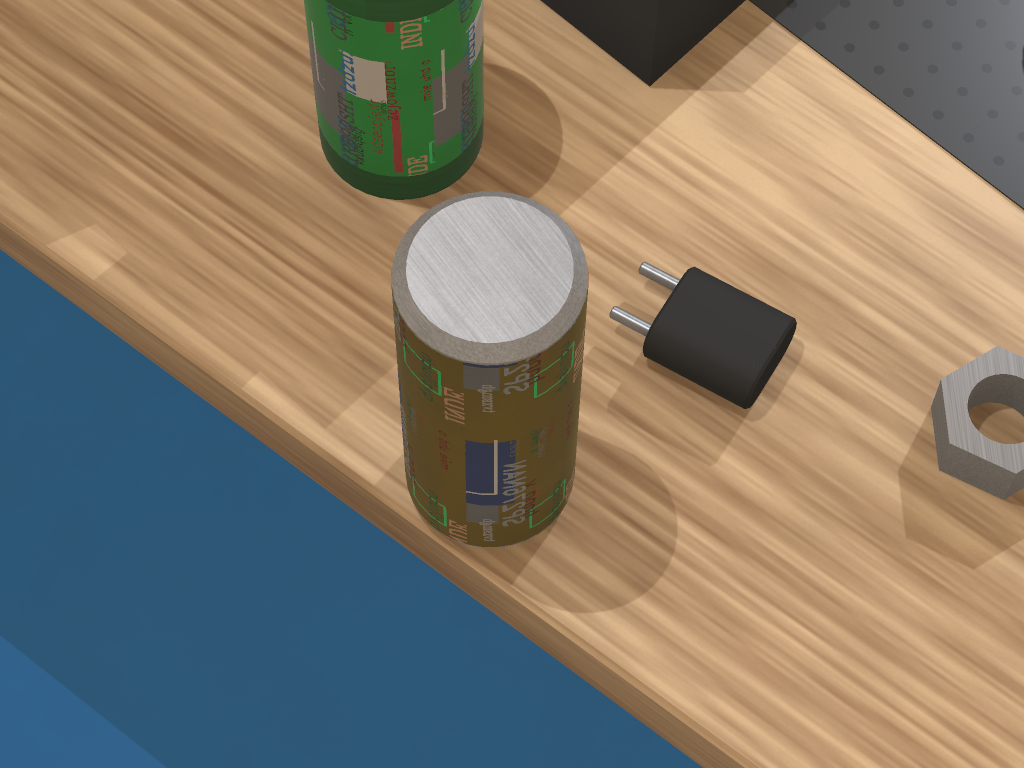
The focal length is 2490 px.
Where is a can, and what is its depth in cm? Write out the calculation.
Location: (489, 365)
Edge pixels: (398, 369), (581, 369)
Size in the image = 581 − 398 = 183 px
True size ≈ 5.1 cm
Depth = focal length × true size / size in the image = 2490 × 5.1 / 183 = 69.4 cm
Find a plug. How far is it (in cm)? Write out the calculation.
Location: (713, 334)
Edge pixels: (676, 372), (724, 282)
Size in the image = √((724 − 676)² + (372 − 282)²) = 102 px
True size ≈ 3.3 cm
Depth = focal length × true size / size in the image = 2490 × 3.3 / 102 = 80.6 cm
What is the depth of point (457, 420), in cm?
69.2
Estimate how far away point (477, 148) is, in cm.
83.5
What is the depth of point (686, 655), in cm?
76.0
